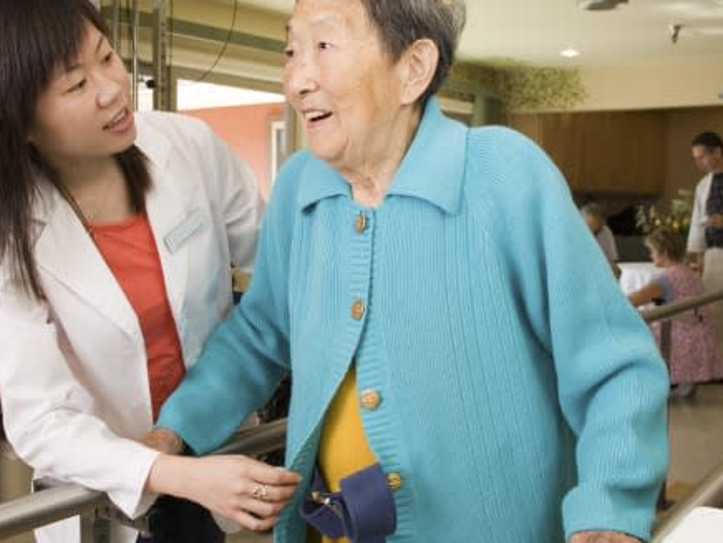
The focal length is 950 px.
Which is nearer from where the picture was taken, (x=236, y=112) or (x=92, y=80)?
(x=92, y=80)

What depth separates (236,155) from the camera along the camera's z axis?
1295 mm

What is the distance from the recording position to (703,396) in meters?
5.72

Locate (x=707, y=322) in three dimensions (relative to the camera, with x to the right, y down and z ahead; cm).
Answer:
(202, 30, 556)

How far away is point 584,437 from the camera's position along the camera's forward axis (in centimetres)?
83

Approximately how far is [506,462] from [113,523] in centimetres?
49

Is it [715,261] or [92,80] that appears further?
[715,261]

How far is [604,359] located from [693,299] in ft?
7.48

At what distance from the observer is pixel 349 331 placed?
0.91m

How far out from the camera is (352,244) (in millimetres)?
933

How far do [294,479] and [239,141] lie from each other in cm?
584

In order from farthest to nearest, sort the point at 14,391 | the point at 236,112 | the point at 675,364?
the point at 236,112, the point at 675,364, the point at 14,391

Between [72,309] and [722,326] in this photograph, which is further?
[722,326]

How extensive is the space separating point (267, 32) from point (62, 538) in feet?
17.8

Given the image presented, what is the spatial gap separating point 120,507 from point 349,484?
0.25 meters

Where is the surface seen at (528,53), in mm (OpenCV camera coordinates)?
(1405, -1831, 8035)

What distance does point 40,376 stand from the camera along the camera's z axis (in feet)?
3.25

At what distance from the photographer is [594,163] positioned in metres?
9.62

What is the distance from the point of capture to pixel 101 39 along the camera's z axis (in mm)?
1062

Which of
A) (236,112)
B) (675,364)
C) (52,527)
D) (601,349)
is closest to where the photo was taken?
(601,349)

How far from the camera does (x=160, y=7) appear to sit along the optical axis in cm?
398

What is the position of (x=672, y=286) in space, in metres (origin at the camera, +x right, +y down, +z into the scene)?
(1.73, 0.08, 5.31)

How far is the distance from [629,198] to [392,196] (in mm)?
9925
